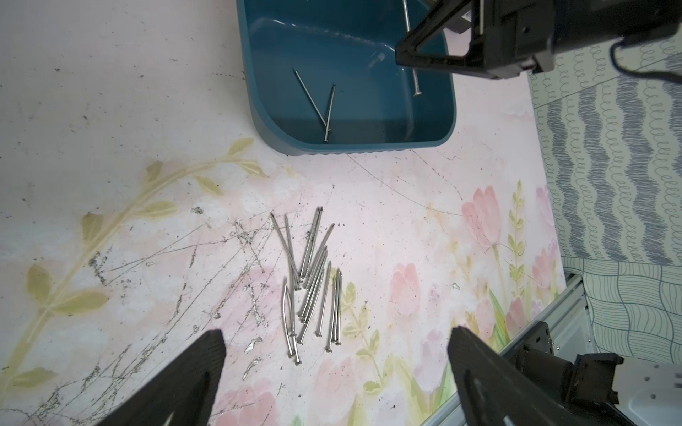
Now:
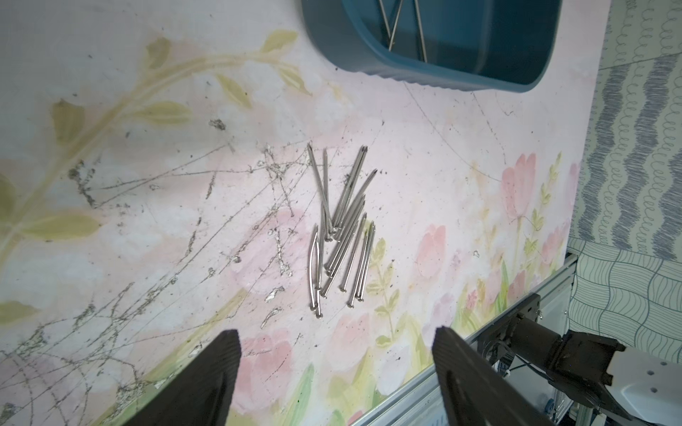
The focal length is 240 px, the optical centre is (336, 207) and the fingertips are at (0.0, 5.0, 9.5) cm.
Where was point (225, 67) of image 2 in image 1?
[201, 171]
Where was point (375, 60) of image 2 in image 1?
[300, 150]
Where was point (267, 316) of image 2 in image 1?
[248, 367]
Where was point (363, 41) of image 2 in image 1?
[286, 142]
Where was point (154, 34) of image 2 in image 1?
[151, 160]
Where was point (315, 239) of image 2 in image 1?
[286, 290]
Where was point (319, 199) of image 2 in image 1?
[285, 255]
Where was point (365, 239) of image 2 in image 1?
[334, 285]
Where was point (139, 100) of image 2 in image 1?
[140, 203]
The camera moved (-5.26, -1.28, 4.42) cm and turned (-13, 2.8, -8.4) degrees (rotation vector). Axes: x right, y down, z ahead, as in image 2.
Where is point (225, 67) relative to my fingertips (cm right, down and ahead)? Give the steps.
In image 1: (201, 171)
Lens distortion: small
Corrected for the turn = (201, 171) rotated by (13, -2.8, 8.4) degrees = (186, 87)
Shift in x = 186 - 225 = -39 px
Pixels from centre = 186 - 336 = -150 px
Depth = (focal length · move right - pixels from centre · move ahead) / shift = (240 · (-5.26) - (-150) · 4.42) / (-39) = (-1262.4 - (-663)) / (-39) = -599.4 / (-39) = 15.4 cm
Right of the camera ≈ -7.1 cm
Down from the camera ≈ -8.5 cm
Offset = (right, down, depth) - fingertips = (-7.1, -8.5, 15.4) - (0.0, 5.0, 9.5) = (-7.1, -13.5, 5.9) cm
Between the fingers? no
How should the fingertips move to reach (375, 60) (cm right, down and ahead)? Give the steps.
In image 1: (300, 150)
Lens distortion: small
Corrected for the turn = (300, 150) rotated by (13, -2.8, 8.4) degrees = (298, 81)
Shift in x = 298 - 375 = -77 px
Pixels from centre = 298 - 336 = -38 px
Depth = (focal length · move right - pixels from centre · move ahead) / shift = (240 · (-5.26) - (-38) · 4.42) / (-77) = (-1262.4 - (-167.96)) / (-77) = -1094.44 / (-77) = 14.2 cm
Right of the camera ≈ 2.3 cm
Down from the camera ≈ -8.2 cm
Offset = (right, down, depth) - fingertips = (2.3, -8.2, 14.2) - (0.0, 5.0, 9.5) = (2.3, -13.2, 4.7) cm
Between the fingers? no
